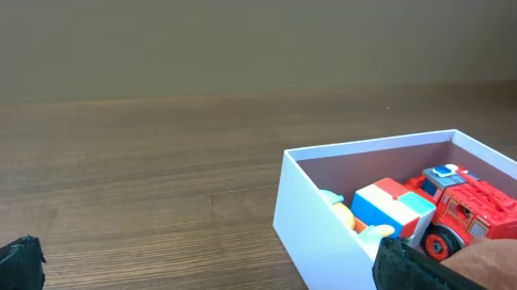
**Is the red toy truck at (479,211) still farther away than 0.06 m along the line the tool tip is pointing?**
yes

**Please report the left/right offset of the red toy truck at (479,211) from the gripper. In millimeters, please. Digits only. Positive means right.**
+215

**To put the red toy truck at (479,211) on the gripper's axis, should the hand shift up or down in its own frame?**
down

